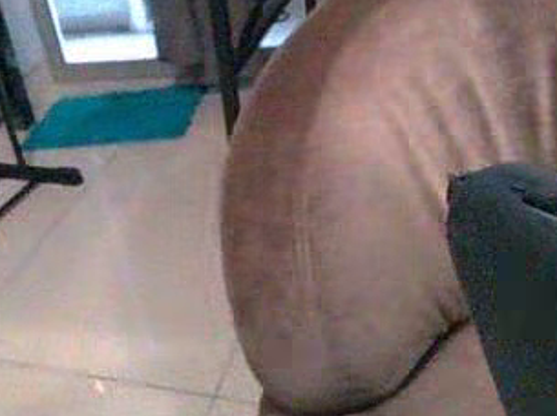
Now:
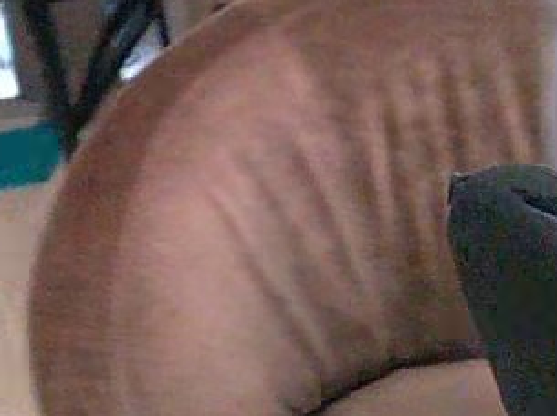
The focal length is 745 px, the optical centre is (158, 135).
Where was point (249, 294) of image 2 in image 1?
[414, 200]
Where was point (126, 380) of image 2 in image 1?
[308, 255]
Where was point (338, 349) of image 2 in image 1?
hidden
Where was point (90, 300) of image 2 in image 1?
[279, 186]
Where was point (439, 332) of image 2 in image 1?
out of view
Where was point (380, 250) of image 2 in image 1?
hidden
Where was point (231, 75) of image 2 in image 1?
[407, 8]
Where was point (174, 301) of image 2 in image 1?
[351, 195]
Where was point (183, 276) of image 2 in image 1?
[359, 175]
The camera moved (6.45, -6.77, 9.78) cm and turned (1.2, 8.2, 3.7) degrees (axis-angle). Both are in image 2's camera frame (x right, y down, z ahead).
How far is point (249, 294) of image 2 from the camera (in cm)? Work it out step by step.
Match in image 1: (414, 200)
Lens distortion: small
Corrected for the turn = (414, 200) rotated by (-1.2, -8.2, -3.7) degrees = (304, 200)
Parallax in y = 200 - 294 = -94 px
Pixels from centre = 200 - 135 = 65 px
Depth = (focal length × move down - pixels from centre × move ahead) / parallax = (745 × (-6.77) - 65 × 9.78) / (-94) = (-5043.65 - 635.7) / (-94) = -5679.35 / (-94) = 60.4 cm
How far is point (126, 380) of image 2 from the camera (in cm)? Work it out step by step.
Match in image 1: (308, 255)
Lens distortion: small
Corrected for the turn = (308, 255) rotated by (-1.2, -8.2, -3.7) degrees = (208, 262)
Parallax in y = 262 - 380 = -118 px
Pixels from centre = 262 - 135 = 127 px
Depth = (focal length × move down - pixels from centre × move ahead) / parallax = (745 × (-6.77) - 127 × 9.78) / (-118) = (-5043.65 - 1242.06) / (-118) = -6285.71 / (-118) = 53.3 cm
